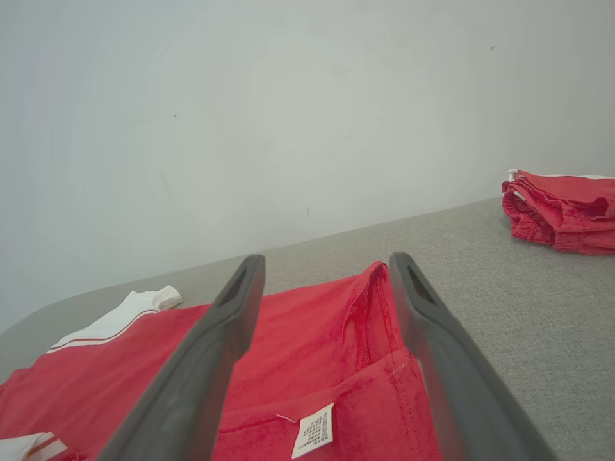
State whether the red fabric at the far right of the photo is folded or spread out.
folded
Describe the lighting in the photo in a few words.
fairly even, soft lighting
Which is further off, the shirt seen at (312,358) or the surface at (282,85)?
the surface at (282,85)
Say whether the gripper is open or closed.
open
